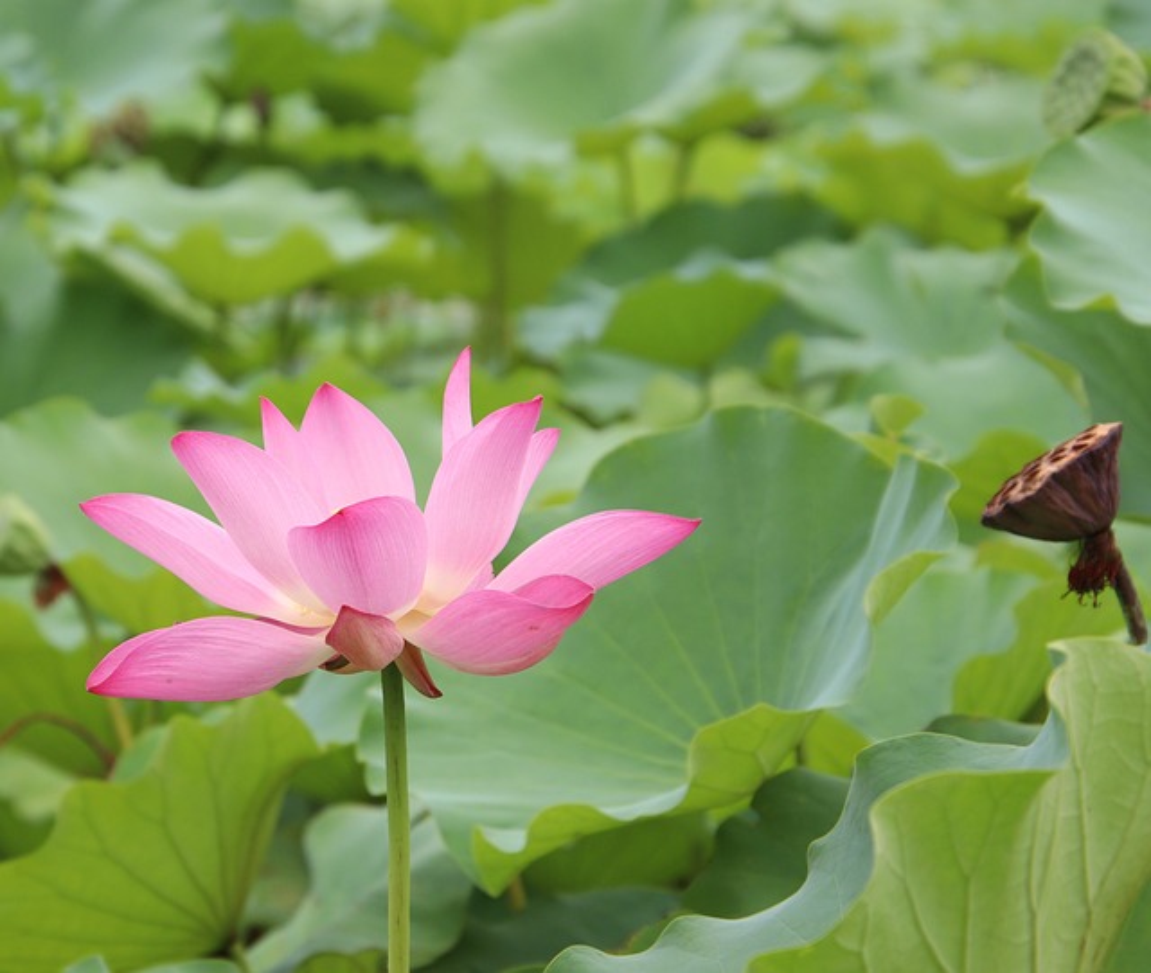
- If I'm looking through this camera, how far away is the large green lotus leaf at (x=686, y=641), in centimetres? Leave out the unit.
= 130.2
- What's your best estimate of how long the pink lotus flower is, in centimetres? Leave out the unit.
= 22.3
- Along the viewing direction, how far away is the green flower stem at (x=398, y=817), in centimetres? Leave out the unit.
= 97.5
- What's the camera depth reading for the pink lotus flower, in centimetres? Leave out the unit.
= 93.0
